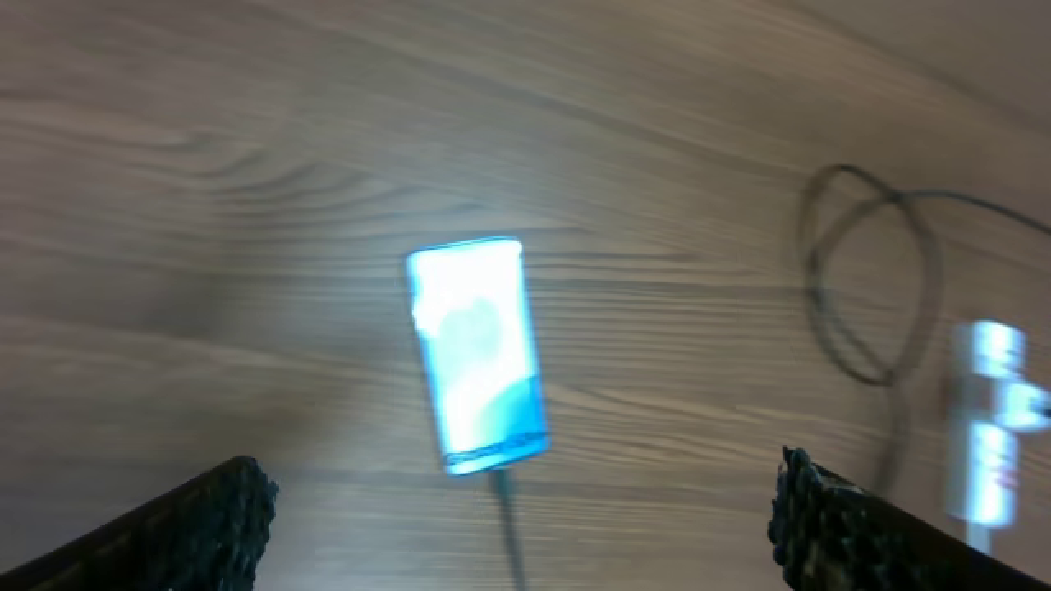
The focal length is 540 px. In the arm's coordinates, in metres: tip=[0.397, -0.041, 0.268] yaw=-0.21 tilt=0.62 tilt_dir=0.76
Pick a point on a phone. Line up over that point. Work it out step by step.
Phone: at (472, 320)
Spot straight below the gripper: (367, 362)
Gap right in the picture ≈ 0.069 m
Gap up in the picture ≈ 0.028 m
Picture right, in the arm's axes = (cos(yaw), sin(yaw)) = (cos(-0.21), sin(-0.21)) = (0.978, -0.208)
Picture up, in the arm's axes = (-sin(yaw), cos(yaw)) = (0.208, 0.978)
Move = gap right × picture right + gap up × picture up = 0.069 × (0.978, -0.208) + 0.028 × (0.208, 0.978) = (0.073, 0.013) m
New position = tip + move = (0.397, -0.041) + (0.073, 0.013) = (0.470, -0.028) m
Distance to move = √(0.073² + 0.013²) = 0.074 m
Lined up to begin with (within 0.02 m)? 0.074 ≥ 0.02, so no
